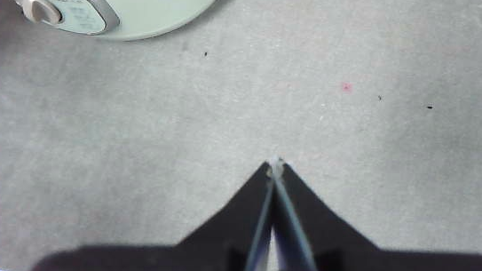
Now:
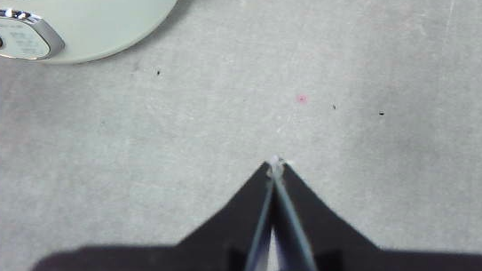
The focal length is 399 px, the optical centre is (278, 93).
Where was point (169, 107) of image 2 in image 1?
[214, 88]
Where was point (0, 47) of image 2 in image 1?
[59, 21]
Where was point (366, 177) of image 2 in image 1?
[409, 171]
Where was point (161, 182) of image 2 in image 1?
[204, 161]
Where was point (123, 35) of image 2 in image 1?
[175, 14]
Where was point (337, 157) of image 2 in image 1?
[380, 149]
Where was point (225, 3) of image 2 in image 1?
out of view
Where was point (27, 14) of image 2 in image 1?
out of view
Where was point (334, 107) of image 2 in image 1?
[379, 97]
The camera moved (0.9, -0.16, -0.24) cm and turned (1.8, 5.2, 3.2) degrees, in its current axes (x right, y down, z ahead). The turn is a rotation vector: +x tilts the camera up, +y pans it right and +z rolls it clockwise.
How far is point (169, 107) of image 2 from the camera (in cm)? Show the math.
Match in image 1: (214, 88)
Lens distortion: small
With the camera's turn undone = (214, 88) rotated by (-1.8, -5.2, -3.2) degrees = (176, 105)
Disparity in x = 176 − 169 = 7 px, too small to triangulate
Depth by eye ≈ 42.8 cm
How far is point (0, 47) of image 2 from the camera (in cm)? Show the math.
Match in image 1: (59, 21)
Lens distortion: small
With the camera's turn undone = (59, 21) rotated by (-1.8, -5.2, -3.2) degrees = (7, 44)
Disparity in x = 7 − 0 = 7 px, too small to triangulate
Depth by eye ≈ 36.7 cm
